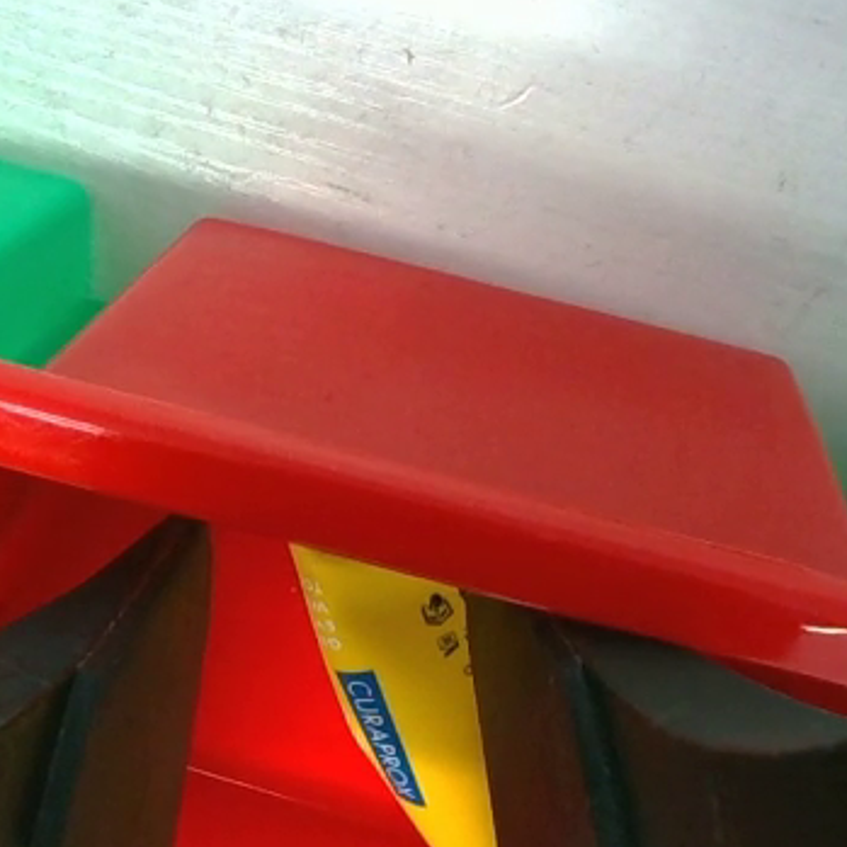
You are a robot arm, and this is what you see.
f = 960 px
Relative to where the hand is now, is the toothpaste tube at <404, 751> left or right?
right
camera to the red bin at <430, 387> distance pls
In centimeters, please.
12.4cm
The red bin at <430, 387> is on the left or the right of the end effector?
right
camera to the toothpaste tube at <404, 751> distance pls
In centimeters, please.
17.0cm
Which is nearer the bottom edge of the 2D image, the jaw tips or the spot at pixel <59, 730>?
the spot at pixel <59, 730>
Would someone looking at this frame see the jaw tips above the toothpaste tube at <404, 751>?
yes
